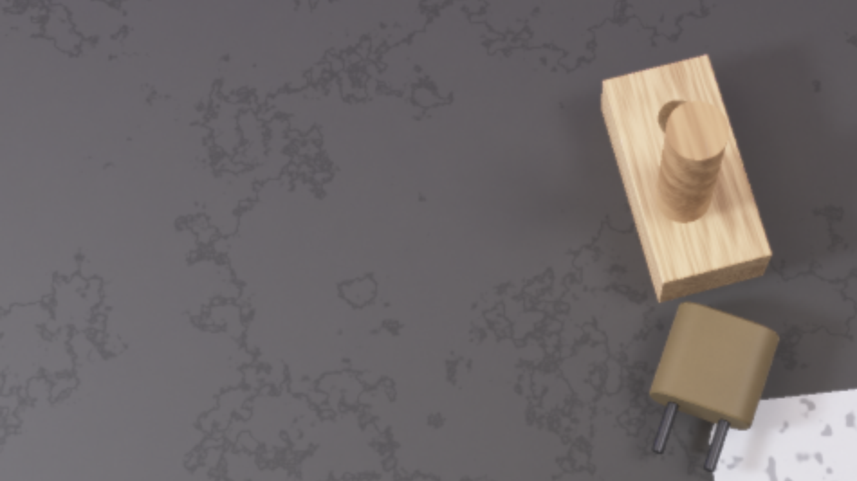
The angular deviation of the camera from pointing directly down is 17 degrees.
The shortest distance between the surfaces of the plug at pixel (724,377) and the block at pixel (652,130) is 0.6 centimeters.
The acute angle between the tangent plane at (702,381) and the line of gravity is 90 degrees.
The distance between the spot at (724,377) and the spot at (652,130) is 9.3 centimeters.
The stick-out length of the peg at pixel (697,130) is 6.8 centimeters.
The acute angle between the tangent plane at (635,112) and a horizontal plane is 0 degrees.
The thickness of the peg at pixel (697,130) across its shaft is 2.0 centimeters.
